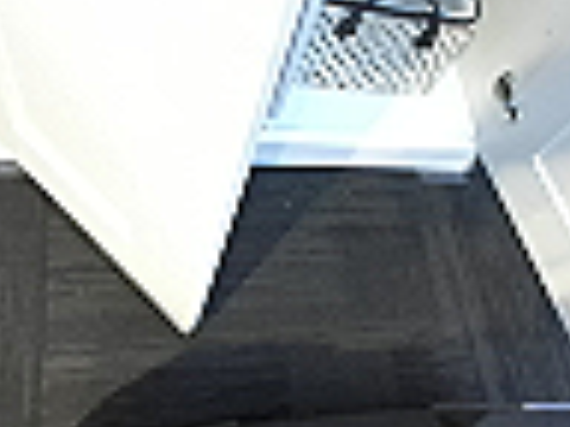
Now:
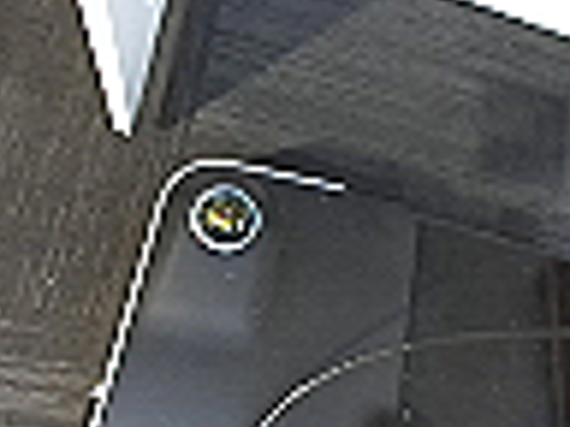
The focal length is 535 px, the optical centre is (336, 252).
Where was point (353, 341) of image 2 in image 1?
out of view
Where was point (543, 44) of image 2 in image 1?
[381, 183]
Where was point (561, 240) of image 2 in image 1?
[459, 361]
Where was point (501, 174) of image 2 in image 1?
[380, 318]
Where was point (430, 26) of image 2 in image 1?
[268, 199]
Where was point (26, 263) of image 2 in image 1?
out of view
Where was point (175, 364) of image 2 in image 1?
out of view
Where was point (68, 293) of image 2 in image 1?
out of view
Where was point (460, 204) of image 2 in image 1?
[348, 362]
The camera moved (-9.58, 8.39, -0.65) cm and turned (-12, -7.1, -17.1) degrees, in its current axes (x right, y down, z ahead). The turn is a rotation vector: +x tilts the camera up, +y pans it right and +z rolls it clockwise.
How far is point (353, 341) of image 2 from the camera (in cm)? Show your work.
Match in image 1: out of view, so can't triangulate
Estimated depth: about 44.4 cm
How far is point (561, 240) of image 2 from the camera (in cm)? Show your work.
Match in image 1: (459, 361)
Lens distortion: small
With the camera's turn undone = (459, 361) rotated by (12, 7.1, 17.1) degrees = (504, 292)
Shift in x = 504 - 561 = -57 px
Pixels from centre = 504 - 336 = 168 px
Depth = (focal length * move right - pixels from centre * move ahead) / shift = (535 * (-9.58) - 168 * (-0.65)) / (-57) = (-5125.3 - (-109.2)) / (-57) = -5016.1 / (-57) = 88.0 cm
